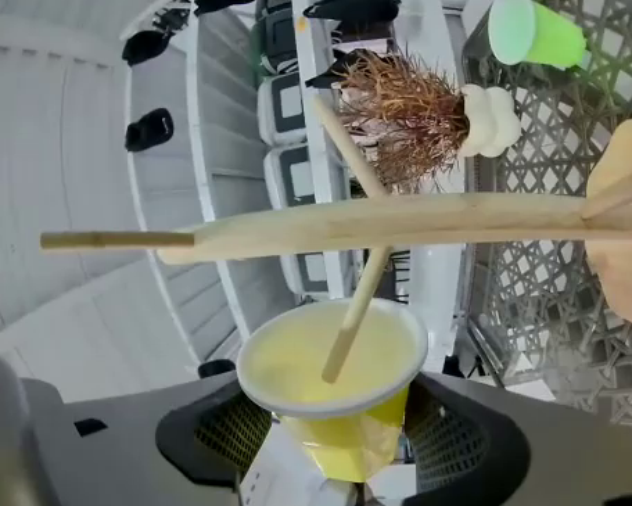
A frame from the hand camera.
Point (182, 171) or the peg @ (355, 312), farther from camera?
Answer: point (182, 171)
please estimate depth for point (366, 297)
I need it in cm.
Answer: 8.2cm
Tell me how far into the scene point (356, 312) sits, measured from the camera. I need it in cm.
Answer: 8.1cm
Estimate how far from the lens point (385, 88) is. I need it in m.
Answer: 0.210m
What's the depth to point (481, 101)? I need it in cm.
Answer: 19.3cm
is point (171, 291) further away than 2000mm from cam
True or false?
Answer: false
